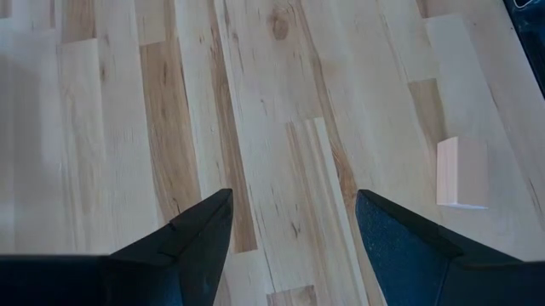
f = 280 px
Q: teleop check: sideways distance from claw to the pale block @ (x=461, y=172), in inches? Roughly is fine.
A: 6 in to the right
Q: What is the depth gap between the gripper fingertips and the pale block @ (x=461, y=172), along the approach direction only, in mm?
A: 118 mm
